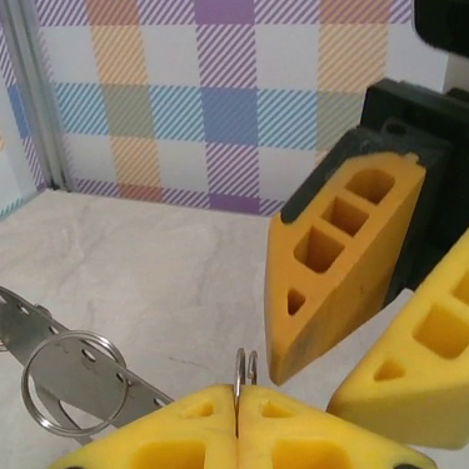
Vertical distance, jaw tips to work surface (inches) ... 10.6
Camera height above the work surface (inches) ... 13.7
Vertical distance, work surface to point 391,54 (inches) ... 8.4
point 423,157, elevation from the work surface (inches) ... 11.6
